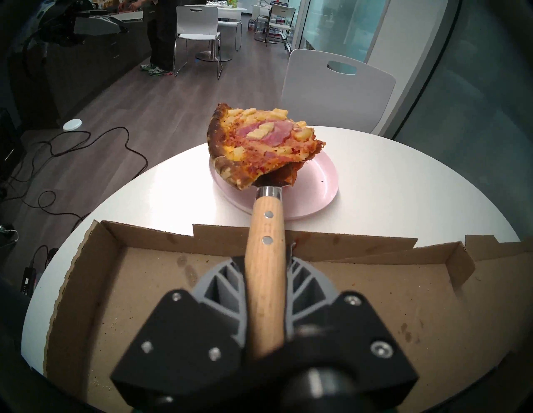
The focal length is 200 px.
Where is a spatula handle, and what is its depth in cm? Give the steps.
Location: (265, 264)
Edge pixels: (245, 273), (285, 272)
Apparent span = √((285 − 245)² + (273 − 272)²) = 40 px
Physical span ≈ 2.0 cm
Depth = focal length × physical span / apparent span = 200 × 2.0 / 40 = 10.0 cm
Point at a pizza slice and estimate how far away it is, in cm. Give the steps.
Location: (252, 144)
Edge pixels: (208, 143), (315, 154)
Apparent span = √((315 − 208)² + (154 − 143)²) = 108 px
Physical span ≈ 11.5 cm
Depth = focal length × physical span / apparent span = 200 × 11.5 / 108 = 21.3 cm
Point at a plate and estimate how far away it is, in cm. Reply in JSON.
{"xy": [315, 188], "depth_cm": 29.0}
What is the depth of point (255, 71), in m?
2.79
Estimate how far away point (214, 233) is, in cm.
18.9
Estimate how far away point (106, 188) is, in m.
1.13
